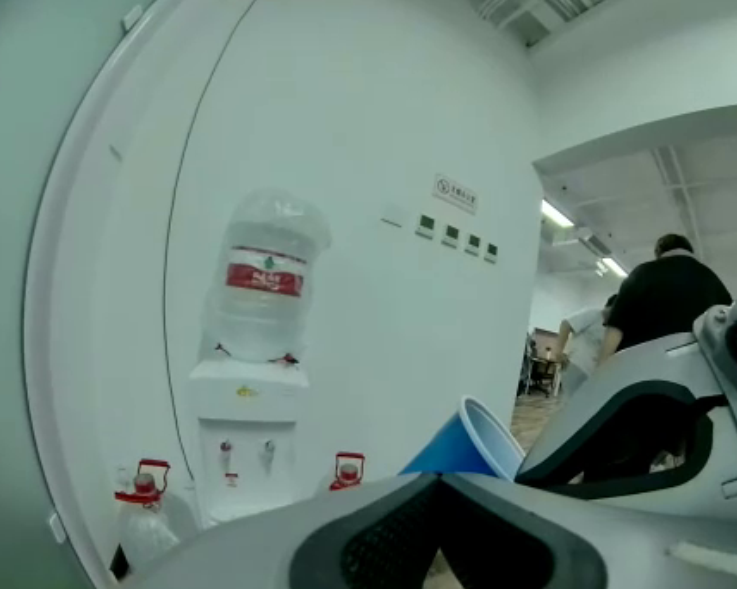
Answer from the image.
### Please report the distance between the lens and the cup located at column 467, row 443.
10 cm

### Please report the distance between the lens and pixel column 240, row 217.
66 cm

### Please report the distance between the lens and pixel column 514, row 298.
126 cm

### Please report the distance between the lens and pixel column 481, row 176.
122 cm

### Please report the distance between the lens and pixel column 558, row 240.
349 cm

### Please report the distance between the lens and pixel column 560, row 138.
121 cm

